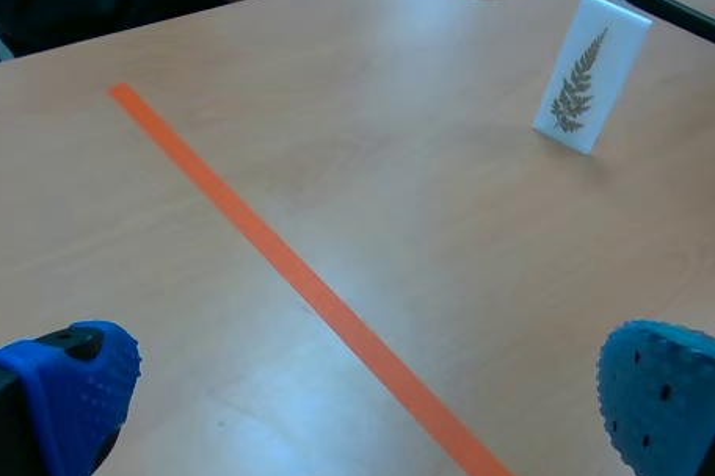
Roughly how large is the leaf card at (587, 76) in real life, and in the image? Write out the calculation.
True size ≈ 11.5 cm
Endpoints: (558, 141), (621, 1)
Size in the image = √((621 − 558)² + (141 − 1)²) = 154 px
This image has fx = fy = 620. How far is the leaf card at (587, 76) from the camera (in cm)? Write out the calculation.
Depth = focal length × true size ÷ size in the image = 620 × 11.5 ÷ 154 = 46.3 cm
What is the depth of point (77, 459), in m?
0.097
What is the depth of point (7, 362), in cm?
8.6
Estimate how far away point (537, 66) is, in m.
0.612
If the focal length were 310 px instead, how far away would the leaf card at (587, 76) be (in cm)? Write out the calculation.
Depth = focal length × true size ÷ size in the image = 310 × 11.5 ÷ 154 = 23.1 cm
